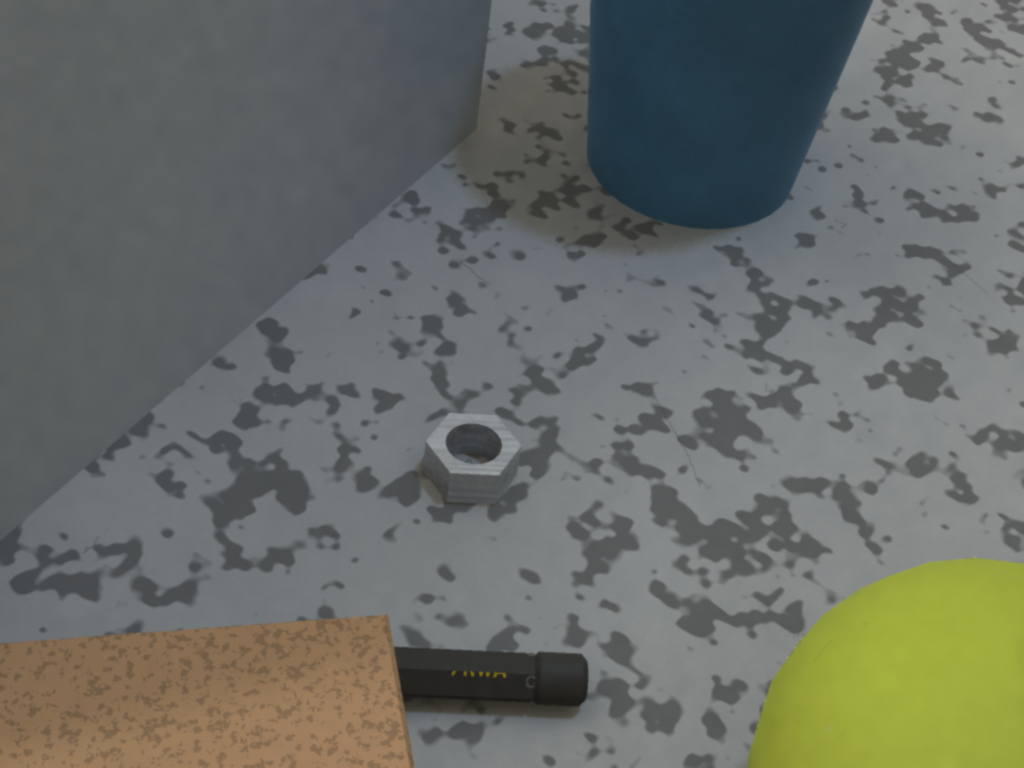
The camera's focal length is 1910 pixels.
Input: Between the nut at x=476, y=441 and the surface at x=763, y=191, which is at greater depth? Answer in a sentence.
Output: Of the nut at x=476, y=441 and the surface at x=763, y=191, the one sitting further away is the surface at x=763, y=191.
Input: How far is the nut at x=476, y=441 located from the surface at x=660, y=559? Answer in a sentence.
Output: The surface at x=660, y=559 lies at a distance from the nut at x=476, y=441 of about 43 mm.
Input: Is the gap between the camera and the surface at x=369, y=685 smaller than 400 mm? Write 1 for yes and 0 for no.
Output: 1
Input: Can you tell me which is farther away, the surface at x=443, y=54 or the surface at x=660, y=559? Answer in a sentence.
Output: In terms of distance to the camera, between the surface at x=443, y=54 and the surface at x=660, y=559 the larger belongs to the surface at x=443, y=54.
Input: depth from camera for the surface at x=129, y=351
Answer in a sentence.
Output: The surface at x=129, y=351 sits 359 mm from the camera.
